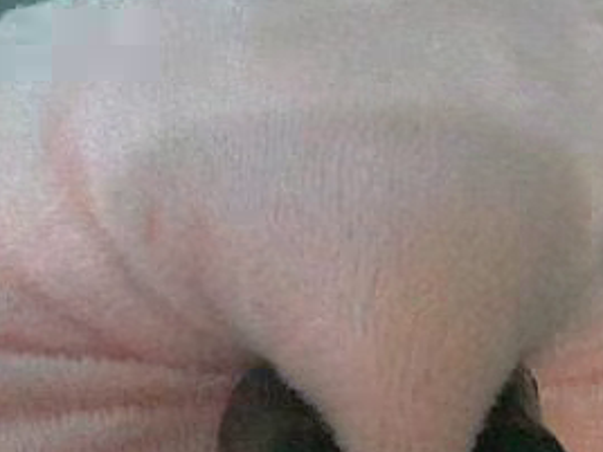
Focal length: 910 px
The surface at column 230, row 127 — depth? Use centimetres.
approx. 8.7 centimetres

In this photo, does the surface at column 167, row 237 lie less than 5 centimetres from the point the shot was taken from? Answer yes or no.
no

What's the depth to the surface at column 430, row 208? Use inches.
approx. 3.0 inches

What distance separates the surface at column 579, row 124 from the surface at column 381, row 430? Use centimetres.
approx. 4.4 centimetres

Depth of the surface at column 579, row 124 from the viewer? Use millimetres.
approx. 95 millimetres

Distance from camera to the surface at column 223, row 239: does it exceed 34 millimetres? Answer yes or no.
yes

